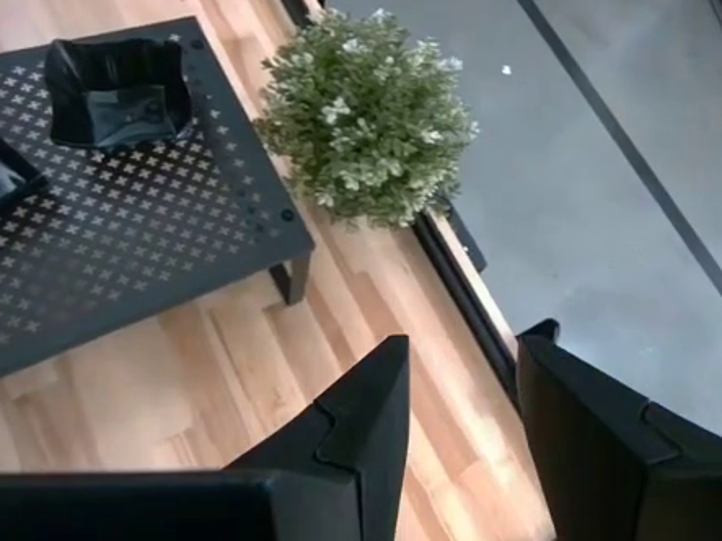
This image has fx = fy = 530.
- Who's farther from the camera here, the spot at column 497, row 170 or the spot at column 708, row 92?
- the spot at column 708, row 92
- Say which is more distant from the camera: the spot at column 380, row 83 or the spot at column 589, row 347.
- the spot at column 589, row 347
- What's the depth of the spot at column 680, row 289 in this frame?
- 1.61 m
- What's the z-distance of the spot at column 669, row 10 from the camera?
- 2.15 m
- What distance is the spot at column 567, row 264 from the camera at?
- 1.58 m
- How distant is the spot at column 497, row 170 from the spot at column 567, row 264?
- 0.38 m
- The spot at column 680, row 289 to the spot at column 708, row 92, how far?
- 0.95 m
- From the spot at column 380, row 83, how far is the spot at column 589, row 347?
- 1.31 m
